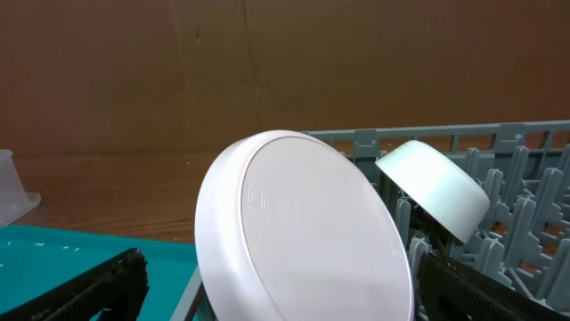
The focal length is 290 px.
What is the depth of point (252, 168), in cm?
16.9
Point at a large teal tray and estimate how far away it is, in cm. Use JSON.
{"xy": [38, 267], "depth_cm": 36.6}
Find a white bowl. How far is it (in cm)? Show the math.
Pixel: (446, 192)
Endpoints: (419, 204), (454, 164)
Size in the image = √((454 − 419)² + (204 − 164)²) = 53 px
Physical size ≈ 4.9 cm
Depth = focal length × physical size / size in the image = 290 × 4.9 / 53 = 26.8 cm
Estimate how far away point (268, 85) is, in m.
0.590
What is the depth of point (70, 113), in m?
0.682
